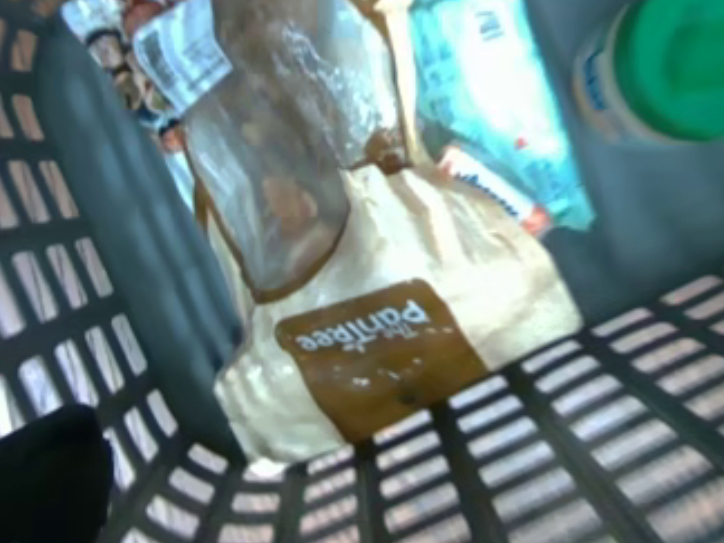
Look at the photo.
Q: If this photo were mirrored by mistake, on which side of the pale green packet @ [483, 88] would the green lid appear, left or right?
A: left
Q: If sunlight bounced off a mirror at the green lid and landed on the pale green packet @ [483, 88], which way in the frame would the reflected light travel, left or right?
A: left
